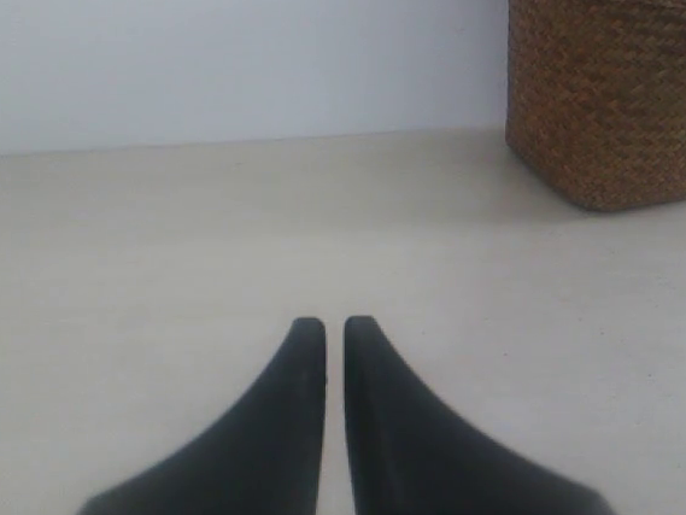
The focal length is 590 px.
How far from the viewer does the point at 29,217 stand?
55.3 cm

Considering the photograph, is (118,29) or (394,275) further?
(118,29)

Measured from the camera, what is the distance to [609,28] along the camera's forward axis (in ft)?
1.399

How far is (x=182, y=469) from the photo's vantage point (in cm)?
6.3

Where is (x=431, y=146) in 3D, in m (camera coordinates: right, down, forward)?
(0.096, -0.122, 0.645)

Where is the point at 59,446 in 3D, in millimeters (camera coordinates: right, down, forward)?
(-159, 105, 341)

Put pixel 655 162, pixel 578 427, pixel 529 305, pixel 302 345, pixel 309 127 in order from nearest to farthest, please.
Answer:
pixel 302 345 < pixel 578 427 < pixel 529 305 < pixel 655 162 < pixel 309 127

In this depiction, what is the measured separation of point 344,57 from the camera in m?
0.630

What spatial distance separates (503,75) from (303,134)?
9.20 inches

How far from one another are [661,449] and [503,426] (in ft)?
0.262

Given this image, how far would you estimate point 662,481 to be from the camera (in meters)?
0.308

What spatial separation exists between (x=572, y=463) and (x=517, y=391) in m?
0.051

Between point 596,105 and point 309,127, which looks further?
point 309,127

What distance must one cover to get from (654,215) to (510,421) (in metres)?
0.270

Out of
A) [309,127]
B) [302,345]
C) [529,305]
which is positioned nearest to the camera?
[302,345]

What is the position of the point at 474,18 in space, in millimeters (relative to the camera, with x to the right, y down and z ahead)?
(138, -250, 614)

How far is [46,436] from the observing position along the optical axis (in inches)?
13.68

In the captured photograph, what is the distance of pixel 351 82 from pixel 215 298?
1.052ft

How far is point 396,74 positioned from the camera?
644mm

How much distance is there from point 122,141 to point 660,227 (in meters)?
0.553

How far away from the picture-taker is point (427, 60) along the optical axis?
0.637 meters

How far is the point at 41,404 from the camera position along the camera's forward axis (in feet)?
1.201
